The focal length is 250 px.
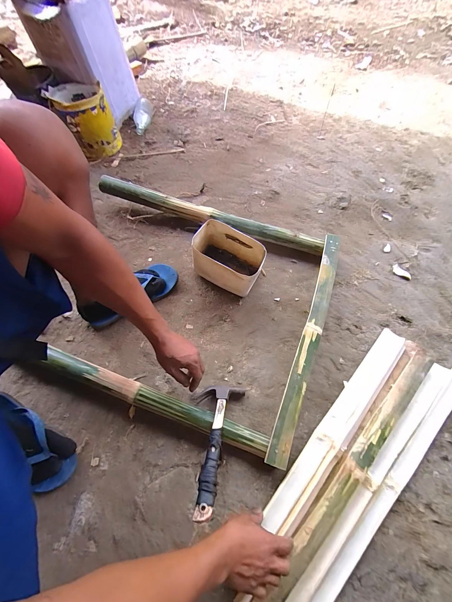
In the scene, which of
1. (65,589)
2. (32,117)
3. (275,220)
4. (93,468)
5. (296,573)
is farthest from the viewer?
(275,220)

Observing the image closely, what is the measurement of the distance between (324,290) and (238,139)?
70.7cm

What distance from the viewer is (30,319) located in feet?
1.277

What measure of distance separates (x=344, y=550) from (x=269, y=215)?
0.824 metres

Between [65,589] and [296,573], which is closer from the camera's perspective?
[65,589]

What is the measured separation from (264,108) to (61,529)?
1472 mm

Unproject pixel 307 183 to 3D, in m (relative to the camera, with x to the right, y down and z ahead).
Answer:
(0.287, -0.415, 0.875)

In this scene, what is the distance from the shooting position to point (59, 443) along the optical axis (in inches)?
21.81

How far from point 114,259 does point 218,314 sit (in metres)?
0.368

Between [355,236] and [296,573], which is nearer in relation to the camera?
[296,573]

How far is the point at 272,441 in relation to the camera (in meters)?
0.517

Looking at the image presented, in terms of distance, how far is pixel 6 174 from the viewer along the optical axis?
0.228 m

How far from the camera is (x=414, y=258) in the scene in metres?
0.747

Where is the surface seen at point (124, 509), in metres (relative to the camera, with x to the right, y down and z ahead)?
(-0.213, 0.435, 0.517)

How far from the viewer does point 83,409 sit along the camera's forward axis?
0.601 m

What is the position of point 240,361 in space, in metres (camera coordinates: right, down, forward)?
(0.038, 0.154, 0.634)

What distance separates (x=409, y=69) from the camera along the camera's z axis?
129.3 centimetres

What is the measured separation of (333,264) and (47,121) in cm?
64.7

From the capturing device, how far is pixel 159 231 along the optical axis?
0.793 metres

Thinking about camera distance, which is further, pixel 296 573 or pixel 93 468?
pixel 93 468

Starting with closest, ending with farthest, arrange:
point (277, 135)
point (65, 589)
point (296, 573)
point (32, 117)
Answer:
1. point (65, 589)
2. point (32, 117)
3. point (296, 573)
4. point (277, 135)

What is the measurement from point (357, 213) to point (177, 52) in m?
1.410

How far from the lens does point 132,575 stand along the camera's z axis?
274mm
